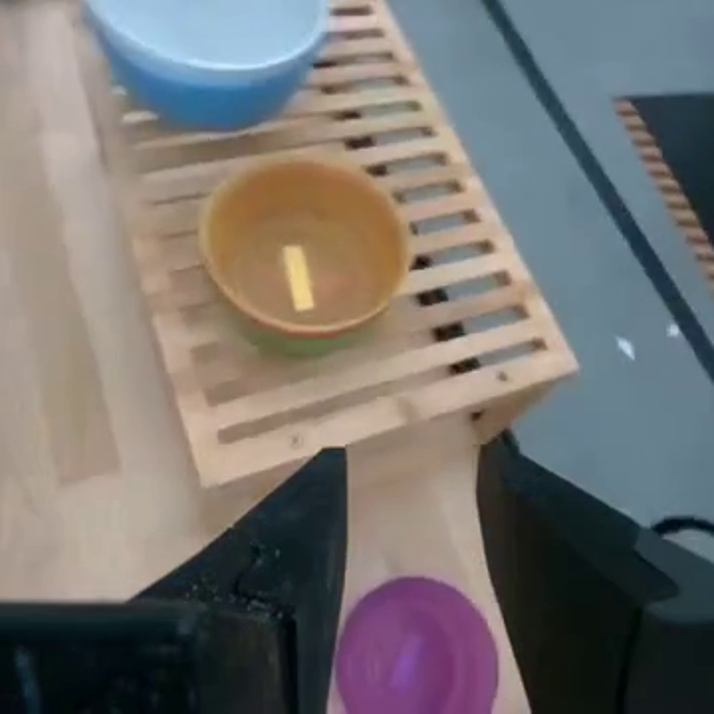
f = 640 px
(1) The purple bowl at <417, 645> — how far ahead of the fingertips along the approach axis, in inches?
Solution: 11.1 in
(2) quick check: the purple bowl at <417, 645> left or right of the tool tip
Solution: Right
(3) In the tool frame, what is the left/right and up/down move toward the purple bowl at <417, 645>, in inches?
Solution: Right by 1.7 in; down by 12.5 in
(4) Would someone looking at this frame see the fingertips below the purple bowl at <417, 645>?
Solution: No
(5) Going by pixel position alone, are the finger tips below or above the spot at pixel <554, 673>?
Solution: Above
